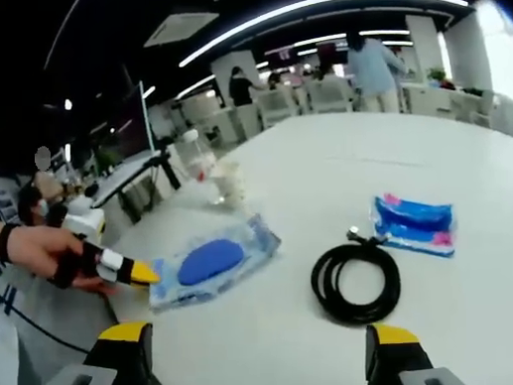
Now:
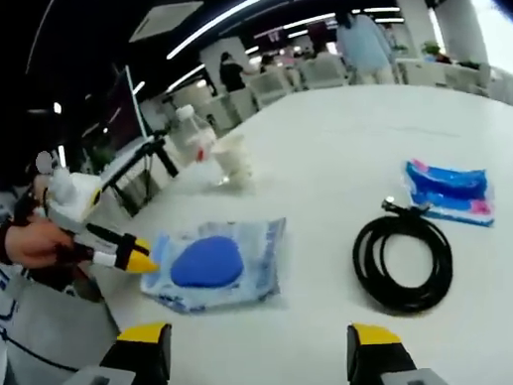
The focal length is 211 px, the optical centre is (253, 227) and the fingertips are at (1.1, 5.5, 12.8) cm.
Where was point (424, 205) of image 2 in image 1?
[383, 237]
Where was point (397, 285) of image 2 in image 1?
[347, 302]
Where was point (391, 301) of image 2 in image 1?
[342, 314]
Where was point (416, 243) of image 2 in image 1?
[372, 268]
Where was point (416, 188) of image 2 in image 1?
[381, 220]
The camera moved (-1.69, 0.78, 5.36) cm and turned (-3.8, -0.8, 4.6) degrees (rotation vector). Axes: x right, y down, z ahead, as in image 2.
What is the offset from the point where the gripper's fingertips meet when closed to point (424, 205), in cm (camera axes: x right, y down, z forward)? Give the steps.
Match in image 1: (383, 237)
Lens distortion: too large to triangulate
Estimated depth: about 16.7 cm
Right of the camera: about 18.0 cm
Down from the camera: about -2.3 cm
Offset = (right, down, depth) - fingertips = (18.0, -2.3, 16.7) - (1.1, 5.5, 12.8) = (16.9, -7.8, 3.9) cm
Between the fingers? no
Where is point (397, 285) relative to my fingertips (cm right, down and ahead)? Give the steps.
Match in image 1: (347, 302)
Lens distortion: too large to triangulate
Estimated depth: about 14.1 cm
Right of the camera: about 12.0 cm
Down from the camera: about 4.8 cm
Offset = (right, down, depth) - fingertips = (12.0, 4.8, 14.1) - (1.1, 5.5, 12.8) = (10.9, -0.7, 1.3) cm
Between the fingers? no
